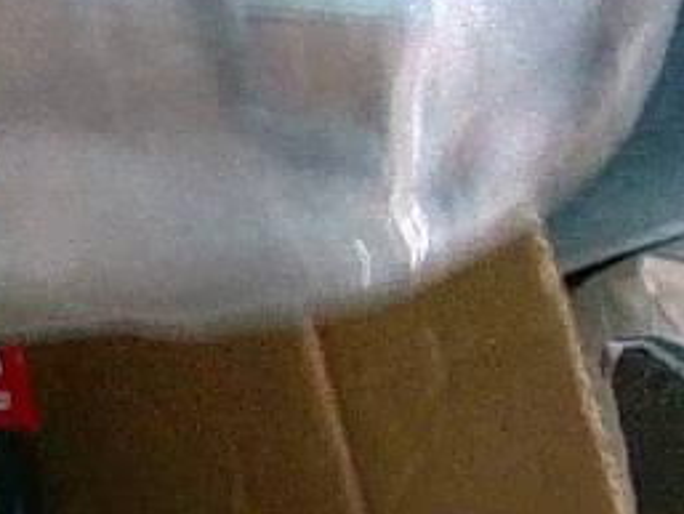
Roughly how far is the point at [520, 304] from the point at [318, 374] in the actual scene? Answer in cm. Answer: 7.5 cm
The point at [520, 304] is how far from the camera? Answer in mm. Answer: 294 mm
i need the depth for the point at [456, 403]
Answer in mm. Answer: 312 mm
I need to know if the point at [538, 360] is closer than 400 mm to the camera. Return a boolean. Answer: true
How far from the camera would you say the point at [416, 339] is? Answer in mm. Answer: 315 mm
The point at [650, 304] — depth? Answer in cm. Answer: 50.1 cm
